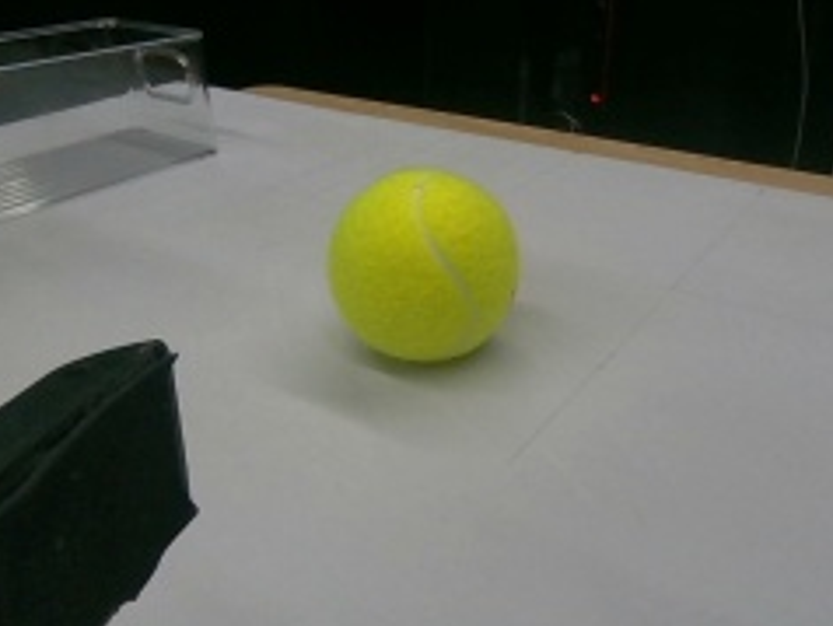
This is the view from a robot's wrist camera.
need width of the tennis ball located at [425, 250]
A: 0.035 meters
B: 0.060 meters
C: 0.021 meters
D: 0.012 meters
B
